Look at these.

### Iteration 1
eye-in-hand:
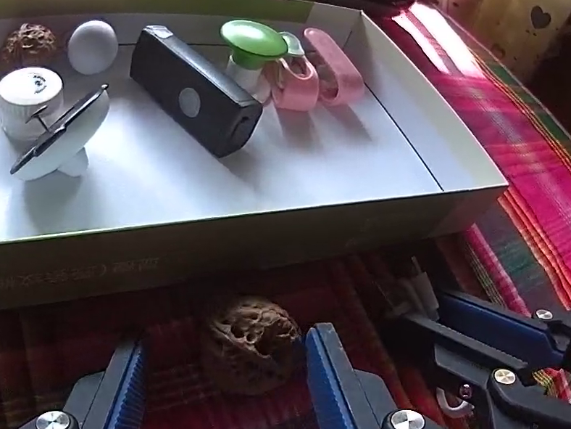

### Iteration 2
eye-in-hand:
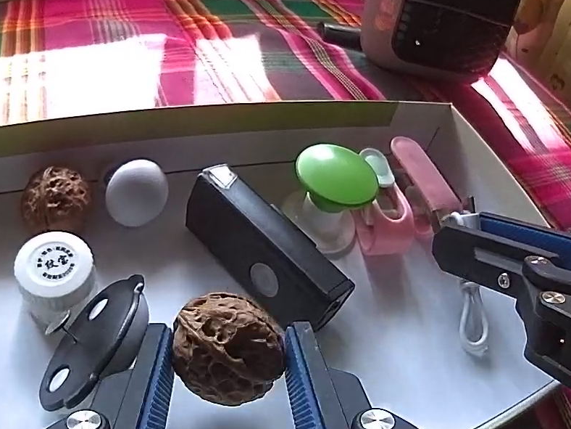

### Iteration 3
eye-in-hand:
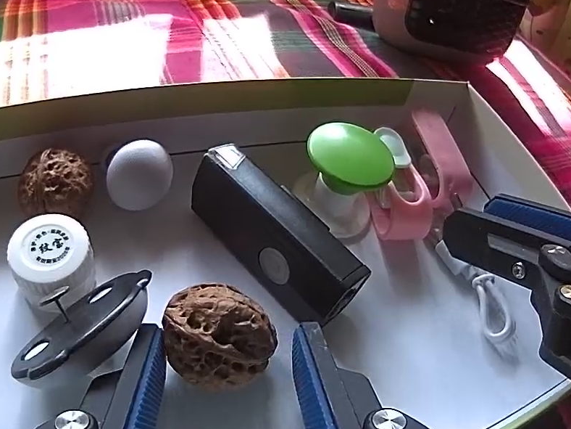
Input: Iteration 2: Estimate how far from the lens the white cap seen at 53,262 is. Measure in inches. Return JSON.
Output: {"answer_in": 5.3}
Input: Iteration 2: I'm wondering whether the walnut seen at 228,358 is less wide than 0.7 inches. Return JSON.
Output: {"answer": false}
